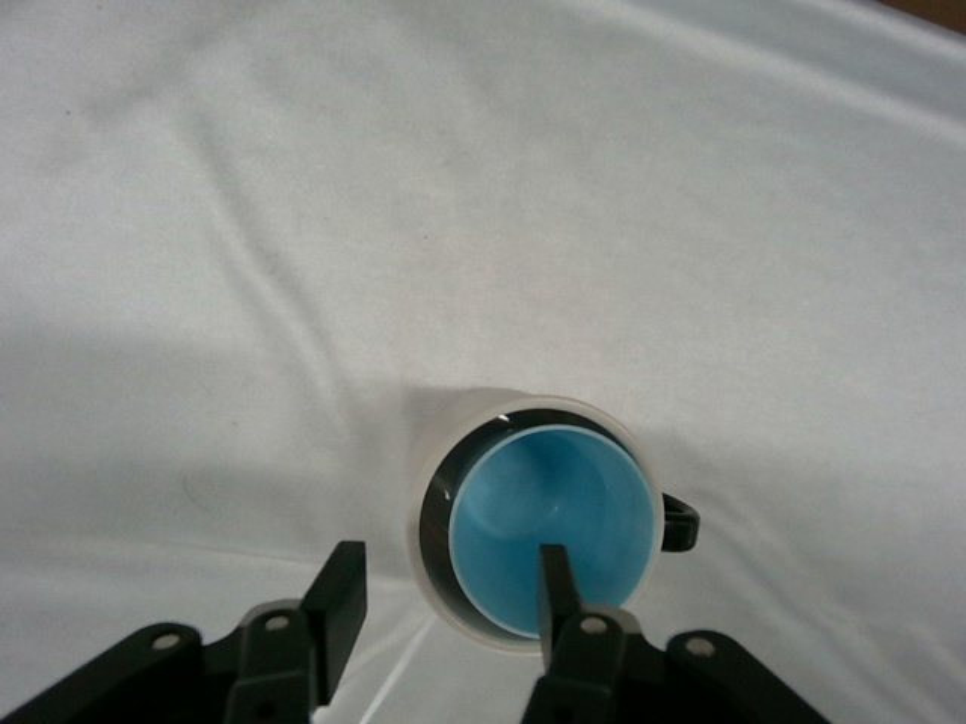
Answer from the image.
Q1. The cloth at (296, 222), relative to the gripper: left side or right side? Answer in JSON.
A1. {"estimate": "left"}

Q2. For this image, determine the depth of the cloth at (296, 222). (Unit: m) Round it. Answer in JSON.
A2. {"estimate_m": 0.27}

